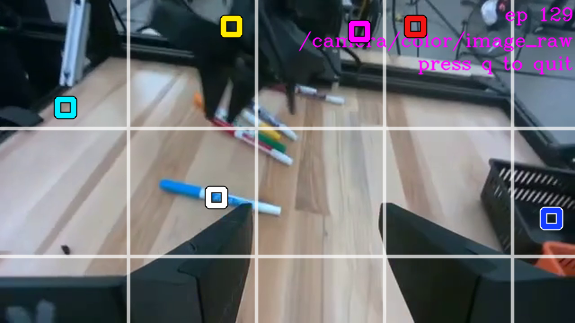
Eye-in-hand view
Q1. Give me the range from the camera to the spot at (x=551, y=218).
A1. 14 inches.

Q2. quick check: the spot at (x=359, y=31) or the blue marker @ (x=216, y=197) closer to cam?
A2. I'd say the blue marker @ (x=216, y=197).

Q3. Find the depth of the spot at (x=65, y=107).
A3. 16 inches, roughly.

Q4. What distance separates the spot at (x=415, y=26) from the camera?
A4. 127 inches or so.

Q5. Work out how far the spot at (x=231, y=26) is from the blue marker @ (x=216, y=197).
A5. Just about 7 inches.

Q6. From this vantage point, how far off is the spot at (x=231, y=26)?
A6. Approximately 11 inches.

